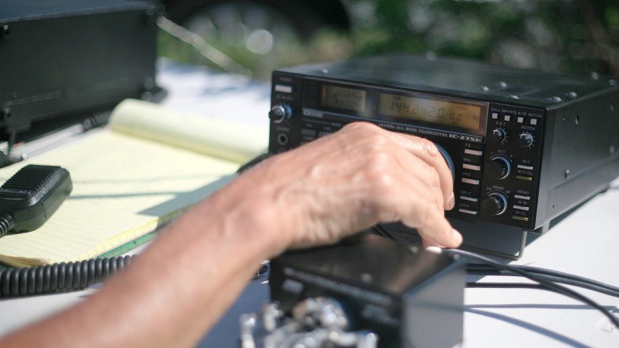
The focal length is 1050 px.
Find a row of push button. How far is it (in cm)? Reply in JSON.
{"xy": [470, 181], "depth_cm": 85.3}
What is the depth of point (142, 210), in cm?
92.2
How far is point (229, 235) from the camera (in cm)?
67.8
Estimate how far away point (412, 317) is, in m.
0.677
